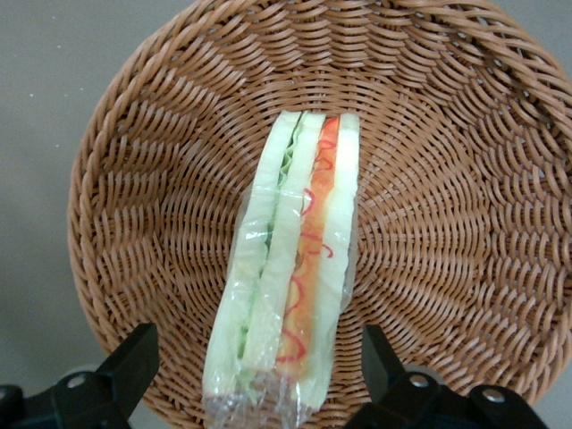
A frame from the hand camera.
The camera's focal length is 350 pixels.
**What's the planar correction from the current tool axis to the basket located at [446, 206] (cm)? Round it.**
right: 11 cm / up: 5 cm

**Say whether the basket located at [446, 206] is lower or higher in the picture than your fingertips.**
higher

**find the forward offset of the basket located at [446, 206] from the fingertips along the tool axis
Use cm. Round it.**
6 cm

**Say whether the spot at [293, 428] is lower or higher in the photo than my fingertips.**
lower

